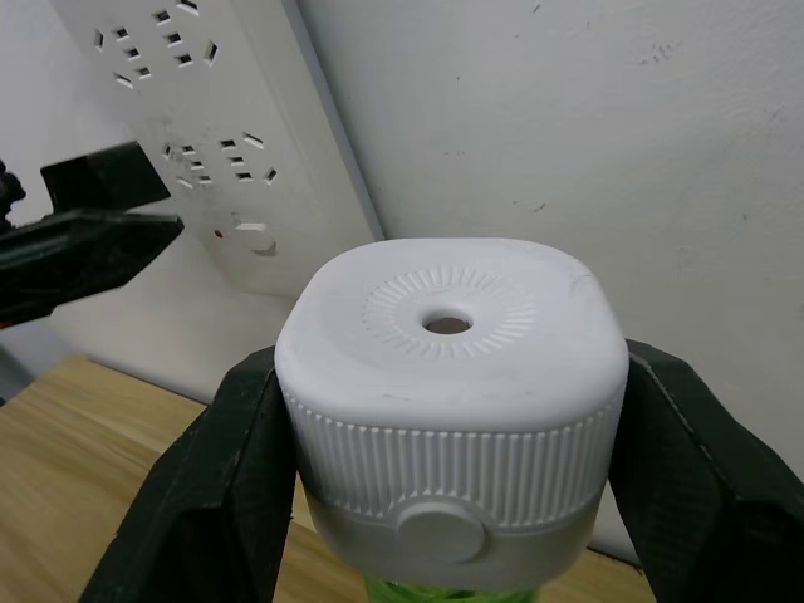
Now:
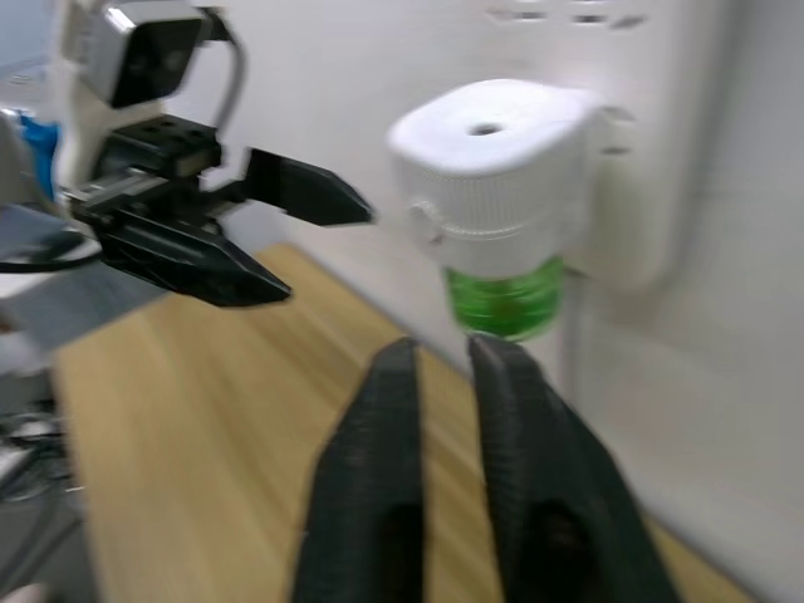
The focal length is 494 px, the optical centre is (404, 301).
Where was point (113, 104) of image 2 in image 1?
out of view
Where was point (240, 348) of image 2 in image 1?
[33, 494]
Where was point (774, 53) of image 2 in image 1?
[351, 64]
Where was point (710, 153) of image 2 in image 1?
[354, 161]
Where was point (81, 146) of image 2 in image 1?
out of view
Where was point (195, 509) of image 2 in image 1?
out of view
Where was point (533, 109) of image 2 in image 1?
moved
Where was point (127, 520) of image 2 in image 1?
out of view
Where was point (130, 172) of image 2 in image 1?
out of view
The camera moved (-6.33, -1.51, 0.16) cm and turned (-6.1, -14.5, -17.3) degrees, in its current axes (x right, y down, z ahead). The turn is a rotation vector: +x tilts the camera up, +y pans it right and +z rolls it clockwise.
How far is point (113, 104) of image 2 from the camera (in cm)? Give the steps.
Match in image 1: out of view, so can't triangulate
Estimated depth ≈ 18.9 cm
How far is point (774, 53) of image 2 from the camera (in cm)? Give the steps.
Match in image 1: (351, 64)
Lens distortion: small
Without the rotation = (351, 64) rotated by (6.1, 14.5, 17.3) degrees = (564, 3)
Disparity in x = 564 − 774 = -210 px
Pixels from centre = 564 − 404 = 160 px
Depth = (focal length × move right − pixels from centre × move ahead) / disparity = (494 × (-6.33) − 160 × 0.16) / (-210) = (-3127.02 − 25.6) / (-210) = -3152.62 / (-210) = 15.0 cm
